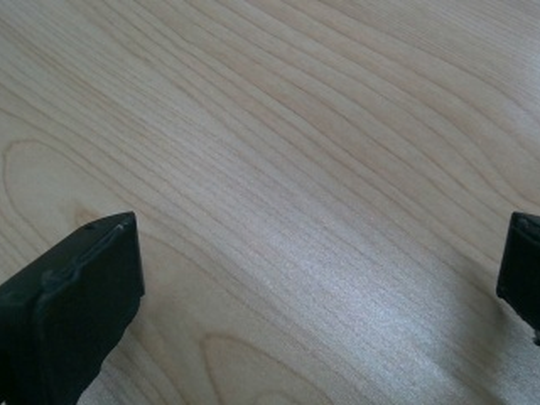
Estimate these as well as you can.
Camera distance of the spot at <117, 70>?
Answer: approx. 0.149 m
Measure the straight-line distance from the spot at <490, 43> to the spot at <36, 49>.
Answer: approx. 0.188 m
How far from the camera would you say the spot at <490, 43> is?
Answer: approx. 0.144 m
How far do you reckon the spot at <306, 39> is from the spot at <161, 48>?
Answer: approx. 0.060 m
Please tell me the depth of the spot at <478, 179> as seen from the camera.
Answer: approx. 0.116 m
